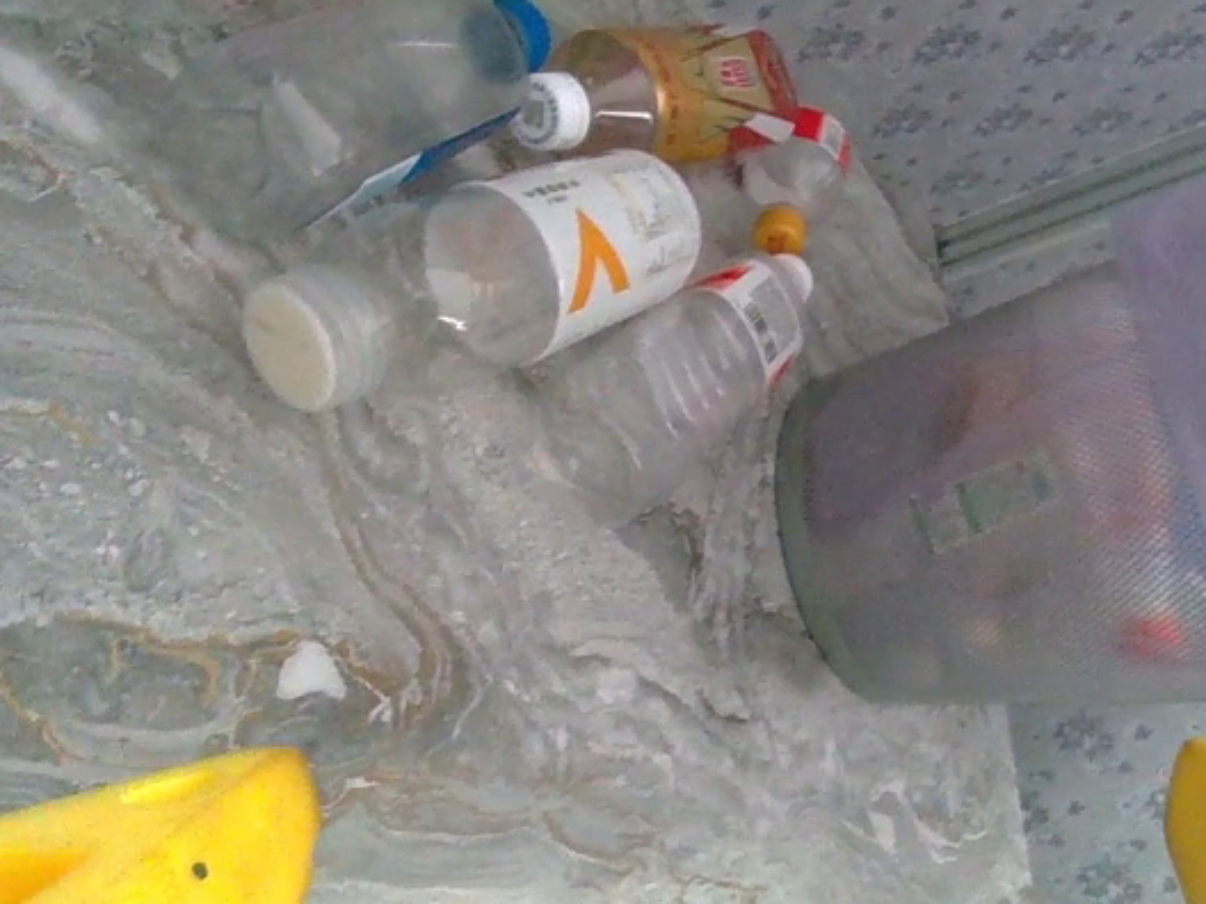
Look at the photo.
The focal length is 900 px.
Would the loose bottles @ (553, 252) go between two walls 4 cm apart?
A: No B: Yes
A
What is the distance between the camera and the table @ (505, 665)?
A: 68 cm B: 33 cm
B
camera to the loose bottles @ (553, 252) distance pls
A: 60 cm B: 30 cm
B
